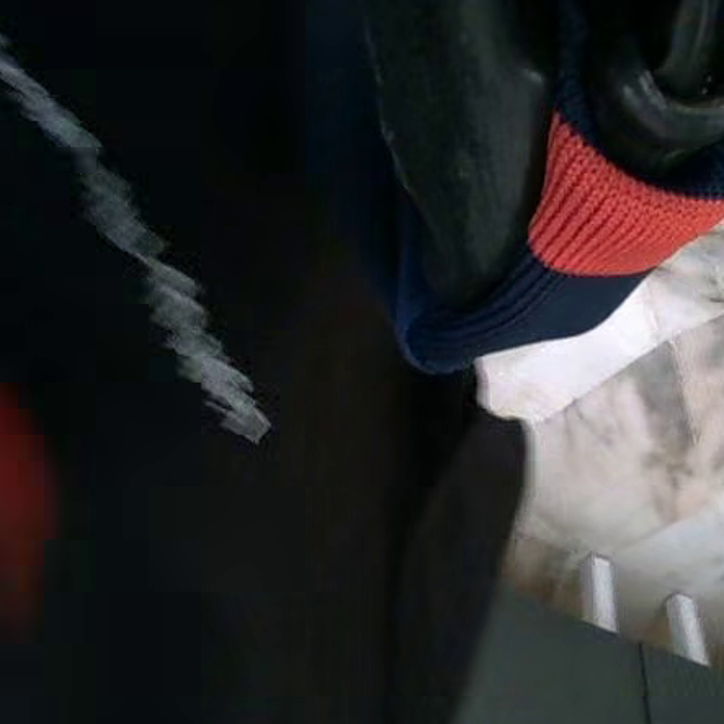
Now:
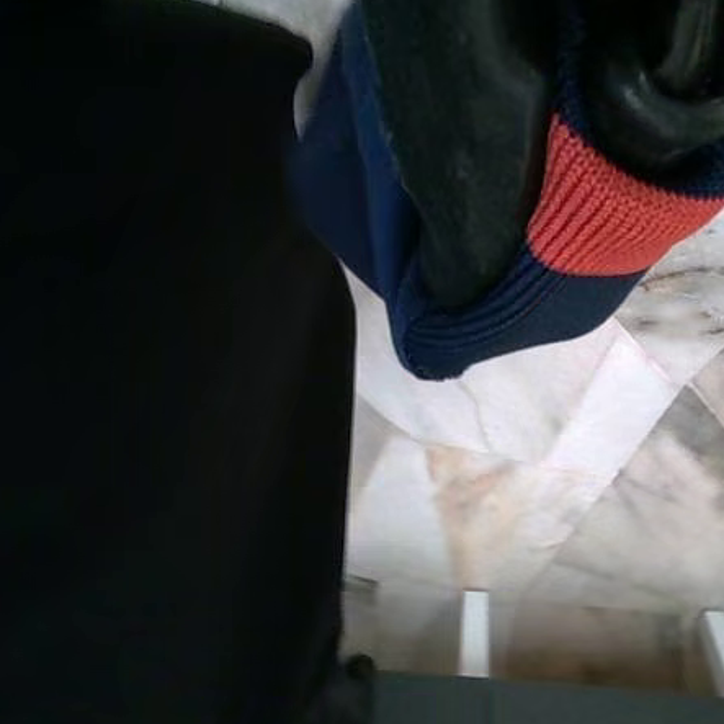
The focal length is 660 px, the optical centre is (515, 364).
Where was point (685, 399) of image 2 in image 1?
[661, 353]
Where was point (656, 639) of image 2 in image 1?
[538, 566]
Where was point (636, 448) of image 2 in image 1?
[598, 384]
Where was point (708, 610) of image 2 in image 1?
[596, 555]
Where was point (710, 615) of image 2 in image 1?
[596, 560]
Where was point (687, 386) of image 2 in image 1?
[668, 341]
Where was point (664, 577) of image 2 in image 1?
[570, 514]
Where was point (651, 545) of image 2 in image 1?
[571, 479]
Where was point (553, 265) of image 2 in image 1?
on the gripper
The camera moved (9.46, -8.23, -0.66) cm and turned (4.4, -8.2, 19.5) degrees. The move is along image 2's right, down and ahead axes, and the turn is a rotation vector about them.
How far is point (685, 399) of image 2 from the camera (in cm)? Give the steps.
In image 1: (661, 353)
Lens distortion: small
With the camera's turn undone = (661, 353) rotated by (-4.4, 8.2, -19.5) degrees = (758, 337)
Disparity in x = 758 - 685 = 73 px
Pixels from centre = 758 - 515 = 243 px
Depth = (focal length * move right - pixels from centre * move ahead) / disparity = (660 * 9.46 - 243 * (-0.66)) / 73 = (6243.6 - (-160.38)) / 73 = 6403.98 / 73 = 87.7 cm
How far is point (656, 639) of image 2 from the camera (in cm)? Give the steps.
In image 1: (538, 566)
Lens distortion: small
With the camera's turn undone = (538, 566) rotated by (-4.4, 8.2, -19.5) degrees = (713, 591)
Disparity in x = 713 - 656 = 57 px
Pixels from centre = 713 - 515 = 198 px
Depth = (focal length * move right - pixels from centre * move ahead) / disparity = (660 * 9.46 - 198 * (-0.66)) / 57 = (6243.6 - (-130.68)) / 57 = 6374.28 / 57 = 111.8 cm
